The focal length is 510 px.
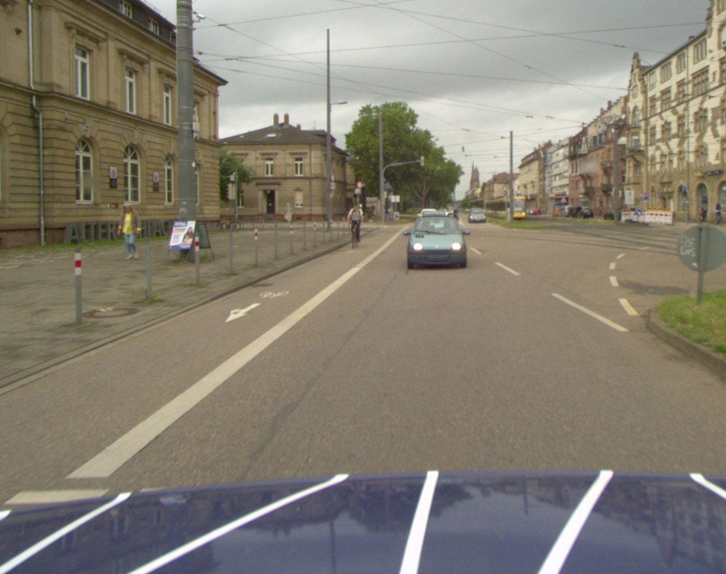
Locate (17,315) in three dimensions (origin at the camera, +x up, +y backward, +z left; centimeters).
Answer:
(-37, -939, 547)

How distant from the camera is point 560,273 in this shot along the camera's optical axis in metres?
12.4

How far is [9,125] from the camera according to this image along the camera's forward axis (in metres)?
19.6

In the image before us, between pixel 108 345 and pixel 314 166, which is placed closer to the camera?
pixel 108 345

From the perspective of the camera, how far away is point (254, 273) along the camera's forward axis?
14241 millimetres

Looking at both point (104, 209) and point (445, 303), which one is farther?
point (104, 209)

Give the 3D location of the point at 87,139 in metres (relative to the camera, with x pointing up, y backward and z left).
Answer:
(6.30, -22.70, 11.29)

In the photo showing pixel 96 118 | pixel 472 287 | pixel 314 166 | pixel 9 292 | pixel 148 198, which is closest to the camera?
pixel 472 287

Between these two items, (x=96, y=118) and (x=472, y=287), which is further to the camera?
(x=96, y=118)

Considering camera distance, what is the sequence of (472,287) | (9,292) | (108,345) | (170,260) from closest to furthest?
(108,345) < (472,287) < (9,292) < (170,260)

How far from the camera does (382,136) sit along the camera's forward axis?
228ft

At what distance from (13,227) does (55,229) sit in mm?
1433

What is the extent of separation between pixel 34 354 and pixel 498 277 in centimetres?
893

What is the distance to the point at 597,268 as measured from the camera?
12.8 m

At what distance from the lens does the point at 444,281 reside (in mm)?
11981

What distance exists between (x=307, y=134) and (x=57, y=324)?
58281mm

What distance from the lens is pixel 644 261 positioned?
46.2 feet

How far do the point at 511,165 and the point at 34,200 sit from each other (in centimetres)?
3642

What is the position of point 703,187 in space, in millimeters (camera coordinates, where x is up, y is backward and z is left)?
(9718, -46419, -34310)

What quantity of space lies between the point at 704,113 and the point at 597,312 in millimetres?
50066

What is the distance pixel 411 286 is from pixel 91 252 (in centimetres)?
1349

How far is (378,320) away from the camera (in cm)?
809

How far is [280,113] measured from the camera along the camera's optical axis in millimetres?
67198
